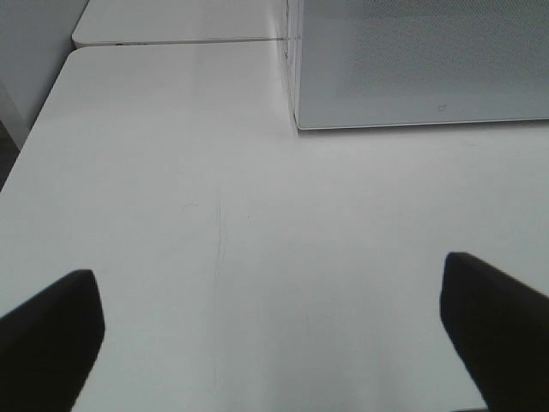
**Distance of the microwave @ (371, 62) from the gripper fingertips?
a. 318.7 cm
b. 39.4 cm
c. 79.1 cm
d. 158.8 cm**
b

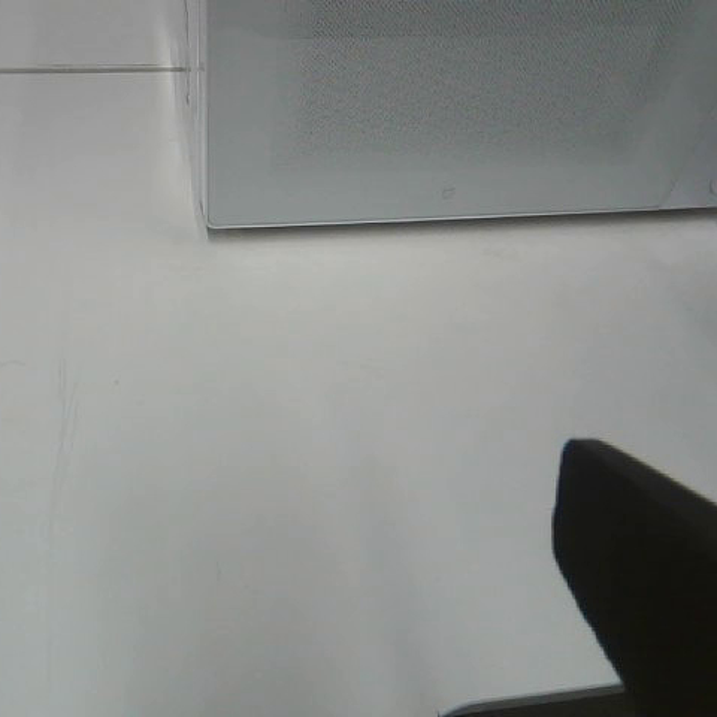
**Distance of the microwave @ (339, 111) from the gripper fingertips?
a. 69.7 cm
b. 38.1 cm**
b

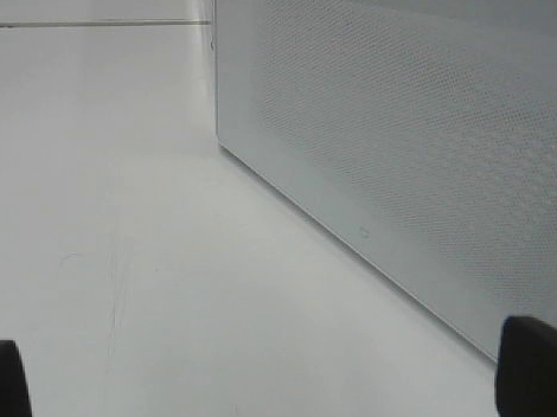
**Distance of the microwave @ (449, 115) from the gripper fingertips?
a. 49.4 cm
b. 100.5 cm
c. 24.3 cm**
c

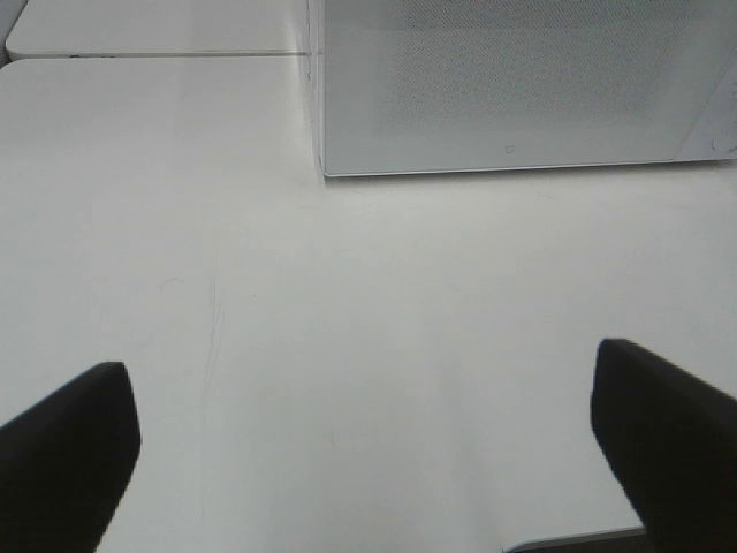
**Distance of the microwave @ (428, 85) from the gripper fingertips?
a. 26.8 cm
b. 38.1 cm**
b

